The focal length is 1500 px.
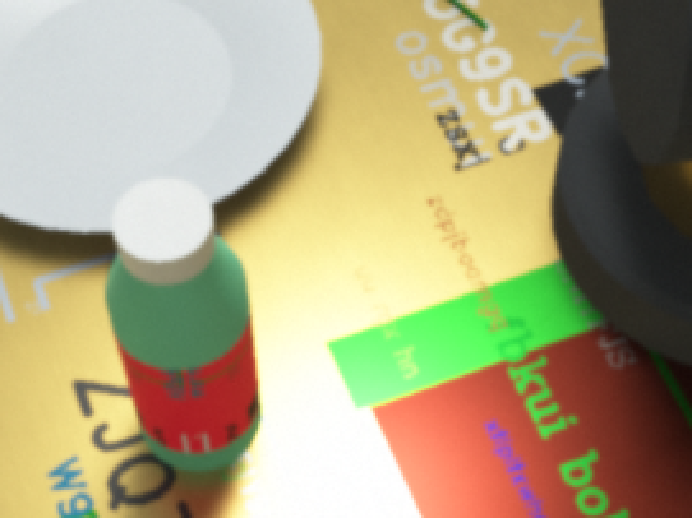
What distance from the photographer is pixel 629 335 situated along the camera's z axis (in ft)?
1.853

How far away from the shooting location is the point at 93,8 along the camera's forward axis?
658mm

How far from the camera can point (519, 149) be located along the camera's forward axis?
61.9 cm

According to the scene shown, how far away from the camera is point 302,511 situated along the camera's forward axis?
531 millimetres

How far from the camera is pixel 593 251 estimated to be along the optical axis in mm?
553

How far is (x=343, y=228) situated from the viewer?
1.963ft
